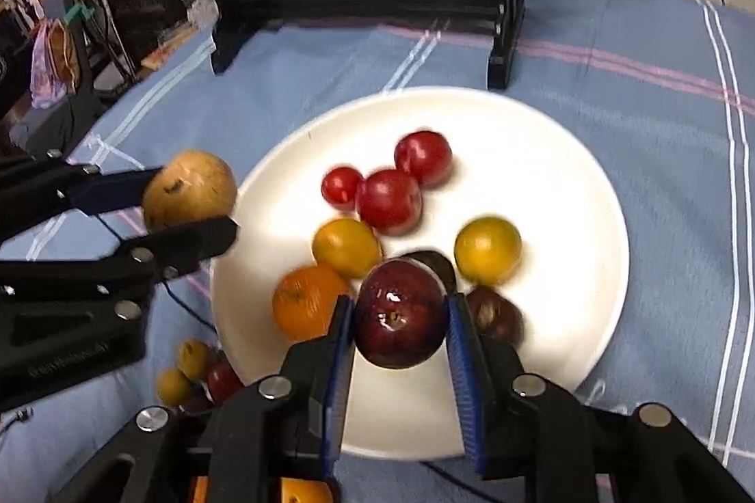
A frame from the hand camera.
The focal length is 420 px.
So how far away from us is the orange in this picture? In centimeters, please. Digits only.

21.3

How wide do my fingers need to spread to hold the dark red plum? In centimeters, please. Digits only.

2.5

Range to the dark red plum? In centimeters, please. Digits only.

10.6

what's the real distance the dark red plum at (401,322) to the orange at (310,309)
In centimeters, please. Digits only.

12.0

